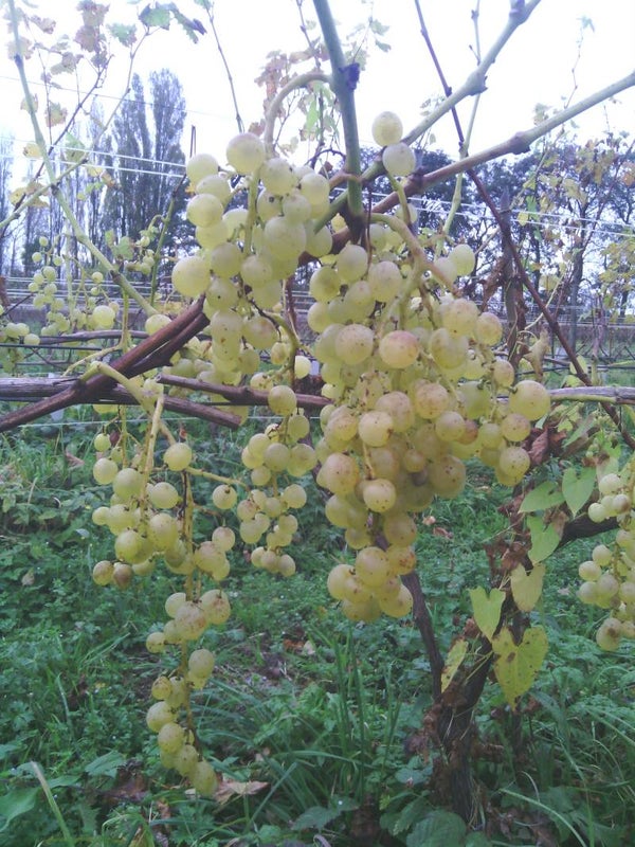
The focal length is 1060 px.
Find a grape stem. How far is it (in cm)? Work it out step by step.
Location: (280, 100)
Opposite edges: (262, 140), (310, 71)
Apparent size = sqrt((310 - 262)^2 + (140 - 71)^2) = 84 px
Real size ≈ 4.8 cm
Depth = focal length * real size / apparent size = 1060 * 4.8 / 84 = 60.6 cm
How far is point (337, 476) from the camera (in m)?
0.620
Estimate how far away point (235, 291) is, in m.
0.653
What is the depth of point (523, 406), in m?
0.663
